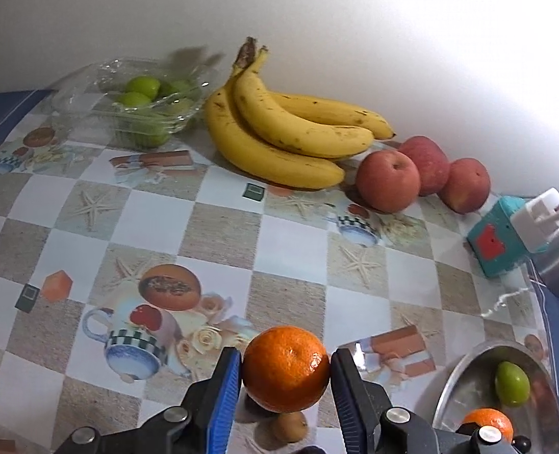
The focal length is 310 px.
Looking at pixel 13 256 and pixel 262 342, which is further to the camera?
pixel 13 256

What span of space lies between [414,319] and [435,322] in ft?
0.092

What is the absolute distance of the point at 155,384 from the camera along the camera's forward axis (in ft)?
0.636

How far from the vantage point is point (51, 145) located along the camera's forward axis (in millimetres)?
307

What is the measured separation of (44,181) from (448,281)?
1.519 ft

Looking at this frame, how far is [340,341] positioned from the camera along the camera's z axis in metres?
0.246

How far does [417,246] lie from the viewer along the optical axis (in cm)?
33.4

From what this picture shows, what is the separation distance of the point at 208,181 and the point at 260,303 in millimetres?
141

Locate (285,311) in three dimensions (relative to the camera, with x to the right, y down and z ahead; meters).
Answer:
(0.005, 0.070, 0.251)

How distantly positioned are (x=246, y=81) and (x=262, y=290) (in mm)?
215

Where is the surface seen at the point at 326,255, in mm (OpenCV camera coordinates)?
(44, 26, 294)

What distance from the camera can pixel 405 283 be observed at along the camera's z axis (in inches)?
11.72

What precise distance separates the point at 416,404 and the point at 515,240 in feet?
0.735

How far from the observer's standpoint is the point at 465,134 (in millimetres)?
405

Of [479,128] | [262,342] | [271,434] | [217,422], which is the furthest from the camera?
[479,128]

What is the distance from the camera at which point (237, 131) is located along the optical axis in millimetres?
319

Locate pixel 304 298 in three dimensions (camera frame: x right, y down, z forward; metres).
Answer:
(0.021, 0.061, 0.262)

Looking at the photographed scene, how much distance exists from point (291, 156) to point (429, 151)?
184mm

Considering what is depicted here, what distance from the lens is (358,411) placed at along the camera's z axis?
0.235 feet

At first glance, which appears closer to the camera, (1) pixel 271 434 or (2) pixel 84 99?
(1) pixel 271 434

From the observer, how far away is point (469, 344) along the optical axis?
272 mm

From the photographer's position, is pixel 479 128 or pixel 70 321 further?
pixel 479 128

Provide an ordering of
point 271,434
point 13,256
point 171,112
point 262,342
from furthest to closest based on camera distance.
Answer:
1. point 171,112
2. point 13,256
3. point 271,434
4. point 262,342
